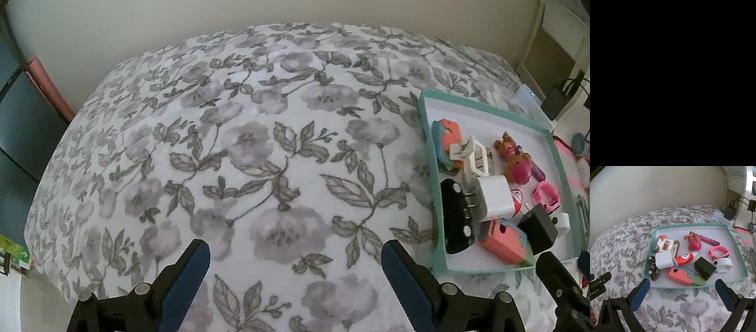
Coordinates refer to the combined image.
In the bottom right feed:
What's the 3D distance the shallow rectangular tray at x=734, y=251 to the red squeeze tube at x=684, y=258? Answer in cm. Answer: Between the shallow rectangular tray at x=734, y=251 and the red squeeze tube at x=684, y=258, the distance is 18.1 centimeters.
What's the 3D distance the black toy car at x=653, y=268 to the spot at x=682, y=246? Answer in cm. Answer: Between the black toy car at x=653, y=268 and the spot at x=682, y=246, the distance is 12.2 centimeters.
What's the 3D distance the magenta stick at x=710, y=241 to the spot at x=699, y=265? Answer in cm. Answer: Between the magenta stick at x=710, y=241 and the spot at x=699, y=265, the distance is 11.8 centimeters.
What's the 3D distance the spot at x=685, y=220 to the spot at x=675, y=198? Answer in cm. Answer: Between the spot at x=685, y=220 and the spot at x=675, y=198, the distance is 27.1 centimeters.
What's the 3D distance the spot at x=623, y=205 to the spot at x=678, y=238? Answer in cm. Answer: Between the spot at x=623, y=205 and the spot at x=678, y=238, the distance is 60.7 centimeters.
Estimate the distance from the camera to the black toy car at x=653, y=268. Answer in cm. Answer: In camera coordinates, the black toy car at x=653, y=268 has a depth of 20.3 centimeters.
